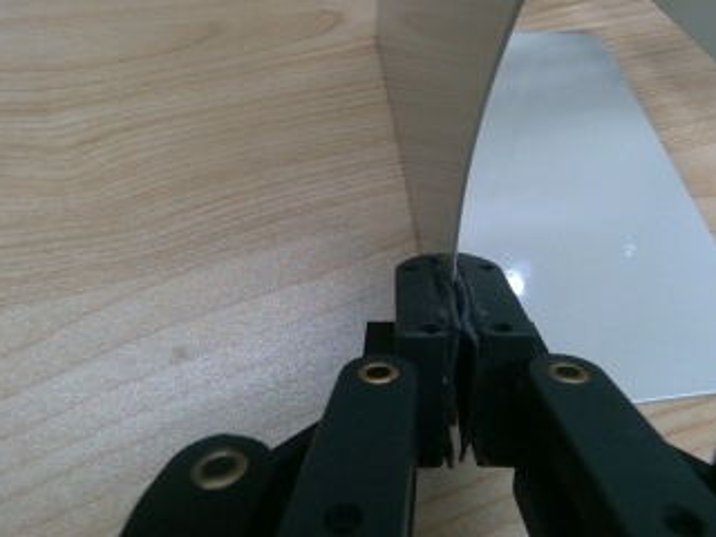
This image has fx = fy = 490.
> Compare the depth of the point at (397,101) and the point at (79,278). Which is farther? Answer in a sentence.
Comparing how far the point at (397,101) and the point at (79,278) are from the camera, the farther is the point at (397,101).
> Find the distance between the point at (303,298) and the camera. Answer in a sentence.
The z-distance from the camera to the point at (303,298) is 116 millimetres.
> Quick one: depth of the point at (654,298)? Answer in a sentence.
The point at (654,298) appears at a camera distance of 120 millimetres.
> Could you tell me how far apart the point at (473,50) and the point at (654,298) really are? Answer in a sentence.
As the crow flies, the point at (473,50) to the point at (654,298) is 86 millimetres.
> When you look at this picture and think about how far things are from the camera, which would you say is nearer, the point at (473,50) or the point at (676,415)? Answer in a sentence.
Of the point at (473,50) and the point at (676,415), the one in front from the camera's view is the point at (473,50).
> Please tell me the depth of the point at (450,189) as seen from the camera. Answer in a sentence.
The point at (450,189) sits 87 millimetres from the camera.
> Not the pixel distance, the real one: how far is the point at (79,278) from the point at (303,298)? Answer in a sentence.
Between the point at (79,278) and the point at (303,298), the distance is 51 millimetres.
